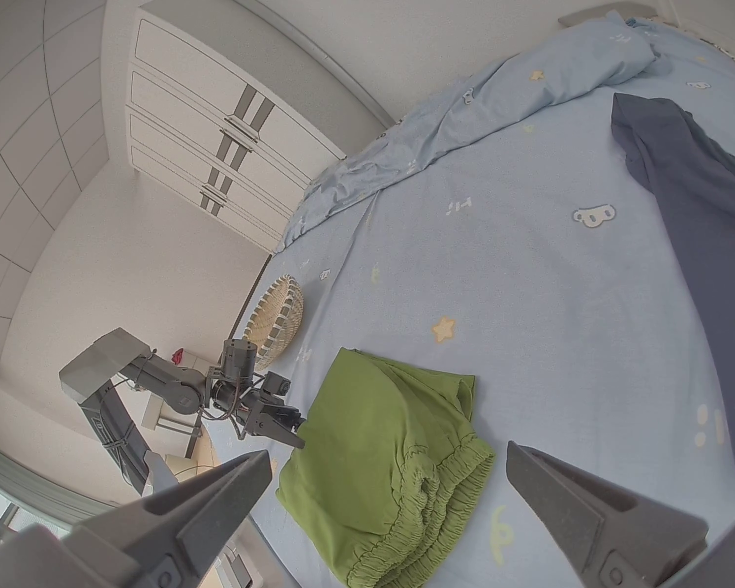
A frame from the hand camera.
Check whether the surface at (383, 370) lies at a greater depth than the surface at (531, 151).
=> no
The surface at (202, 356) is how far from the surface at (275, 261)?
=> 243 cm
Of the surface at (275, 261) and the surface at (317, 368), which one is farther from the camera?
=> the surface at (275, 261)
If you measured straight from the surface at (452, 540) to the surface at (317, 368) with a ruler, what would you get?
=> 38 cm
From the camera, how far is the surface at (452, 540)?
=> 15 cm
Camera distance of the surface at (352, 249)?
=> 66 cm
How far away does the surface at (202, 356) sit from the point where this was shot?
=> 290 cm
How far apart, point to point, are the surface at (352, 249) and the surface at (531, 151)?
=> 45 cm
